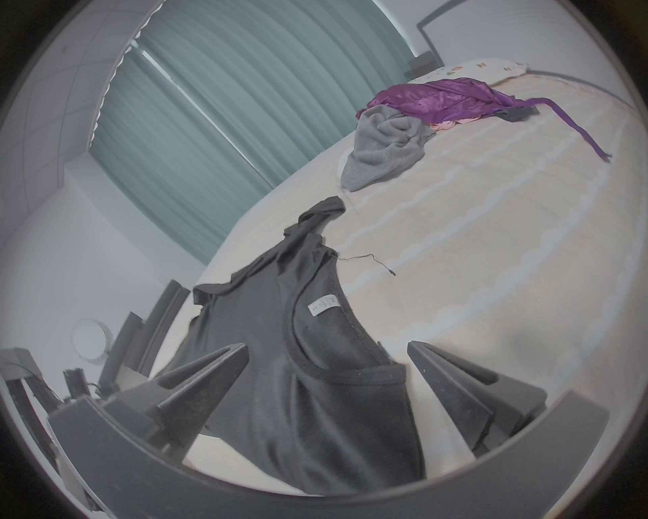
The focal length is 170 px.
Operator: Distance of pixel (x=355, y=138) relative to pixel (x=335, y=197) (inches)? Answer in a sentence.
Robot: In the real scene, pixel (x=335, y=197) and pixel (x=355, y=138) are separated by 5.1 inches, point to point.
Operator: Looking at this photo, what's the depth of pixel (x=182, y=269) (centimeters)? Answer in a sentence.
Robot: Along the camera's viewing axis, pixel (x=182, y=269) is 197.1 centimeters out.
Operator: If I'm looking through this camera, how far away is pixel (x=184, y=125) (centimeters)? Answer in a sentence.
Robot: The estimated depth of pixel (x=184, y=125) from the camera is 108.8 centimeters.
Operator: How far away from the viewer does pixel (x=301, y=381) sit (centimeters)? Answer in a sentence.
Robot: The camera sees pixel (x=301, y=381) at a depth of 12.6 centimeters.
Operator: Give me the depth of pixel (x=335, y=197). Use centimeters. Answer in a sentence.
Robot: Looking through the camera, pixel (x=335, y=197) is about 33.2 centimeters away.
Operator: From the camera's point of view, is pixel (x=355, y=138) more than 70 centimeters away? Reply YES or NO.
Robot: NO
